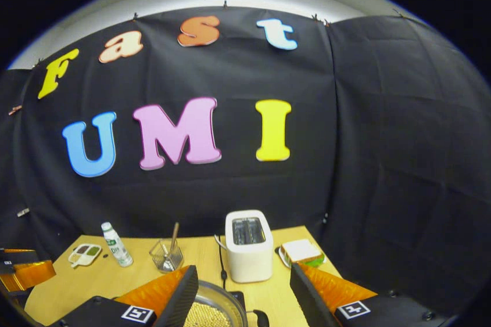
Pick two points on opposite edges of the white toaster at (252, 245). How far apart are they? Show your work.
Real size ≈ 12.4 cm
Edges: (225, 248), (273, 244)
Apparent size = √((273 − 225)² + (248 − 244)²) = 48 px
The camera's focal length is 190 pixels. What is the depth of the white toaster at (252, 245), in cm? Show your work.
Distance = focal length × real size ÷ apparent size = 190 × 12.4 ÷ 48 = 49.1 cm
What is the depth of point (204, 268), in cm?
58.1
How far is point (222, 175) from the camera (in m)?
0.834
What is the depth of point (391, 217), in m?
0.642
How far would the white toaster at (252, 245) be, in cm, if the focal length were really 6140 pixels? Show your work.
Distance = focal length × real size ÷ apparent size = 6140 × 12.4 ÷ 48 = 1586.2 cm
